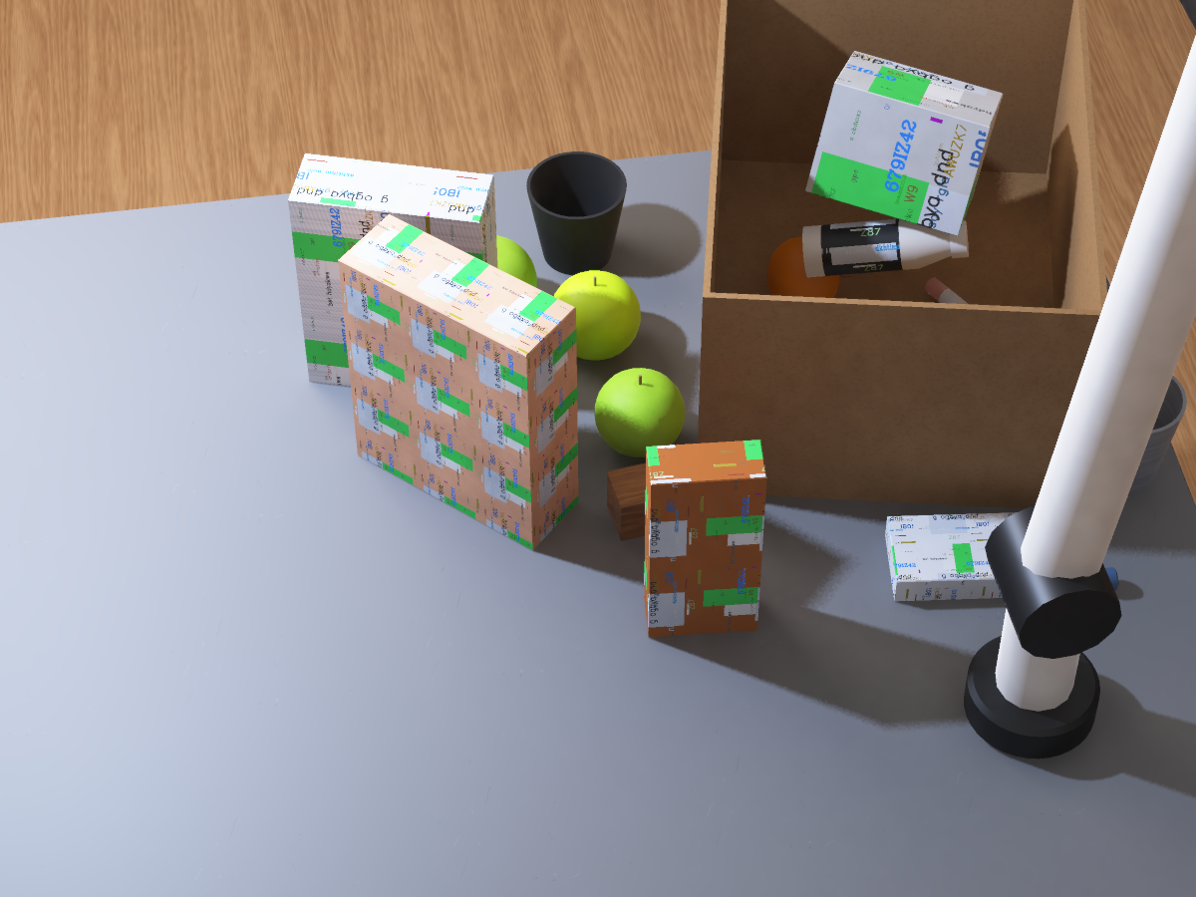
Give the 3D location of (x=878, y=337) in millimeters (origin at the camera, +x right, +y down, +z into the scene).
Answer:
(210, -83, 2083)

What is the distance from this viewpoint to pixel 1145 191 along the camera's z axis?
170.7cm

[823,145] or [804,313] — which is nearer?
[804,313]

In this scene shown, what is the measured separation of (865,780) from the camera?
6.688ft

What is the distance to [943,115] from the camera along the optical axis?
7.232ft

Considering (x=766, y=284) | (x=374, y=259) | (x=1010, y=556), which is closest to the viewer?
(x=1010, y=556)

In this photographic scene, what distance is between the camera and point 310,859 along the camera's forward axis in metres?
1.994

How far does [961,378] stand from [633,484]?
27.1 centimetres

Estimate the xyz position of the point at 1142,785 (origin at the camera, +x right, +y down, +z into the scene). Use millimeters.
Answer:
(399, 247, 2035)

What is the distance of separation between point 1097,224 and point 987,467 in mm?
211

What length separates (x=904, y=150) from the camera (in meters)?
2.223

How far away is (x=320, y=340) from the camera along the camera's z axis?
227.1cm

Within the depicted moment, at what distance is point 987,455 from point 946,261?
0.283 meters

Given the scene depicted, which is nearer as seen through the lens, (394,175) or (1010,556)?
(1010,556)

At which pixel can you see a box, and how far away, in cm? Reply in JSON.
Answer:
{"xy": [903, 143], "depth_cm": 222.0}

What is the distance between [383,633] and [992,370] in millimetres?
506

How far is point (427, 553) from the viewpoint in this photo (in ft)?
7.171

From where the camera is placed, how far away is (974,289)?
2378 mm
